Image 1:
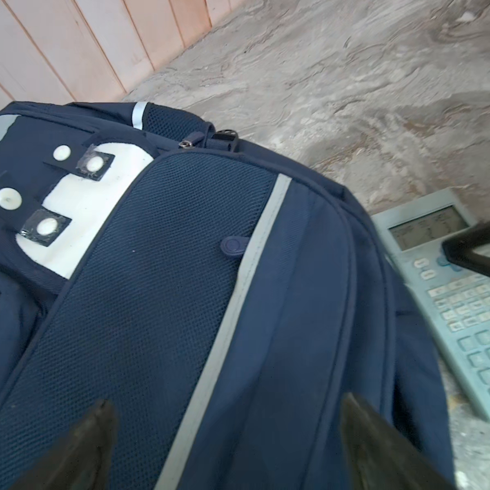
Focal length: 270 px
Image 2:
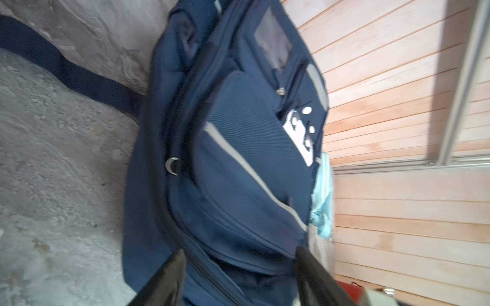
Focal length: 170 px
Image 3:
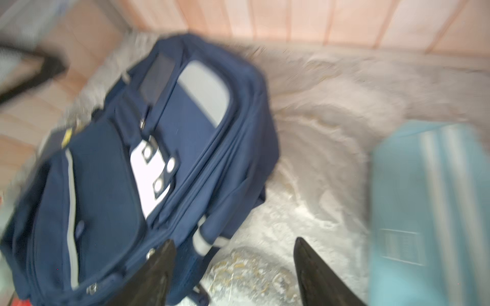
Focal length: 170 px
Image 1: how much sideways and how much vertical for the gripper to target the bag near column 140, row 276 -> Translate 5.1 cm left and 0.0 cm up.
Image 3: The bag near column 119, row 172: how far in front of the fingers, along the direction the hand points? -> About 15.4 cm.
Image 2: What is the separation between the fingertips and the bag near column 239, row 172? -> Around 8.2 cm, I'd say.
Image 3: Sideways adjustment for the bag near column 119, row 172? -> Maybe 16.6 cm left.
